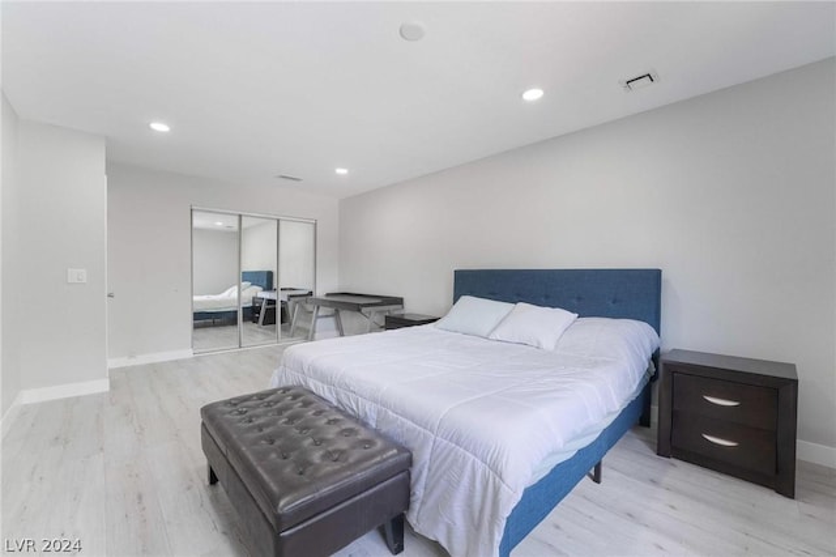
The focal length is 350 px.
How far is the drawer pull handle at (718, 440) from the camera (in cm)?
204.1
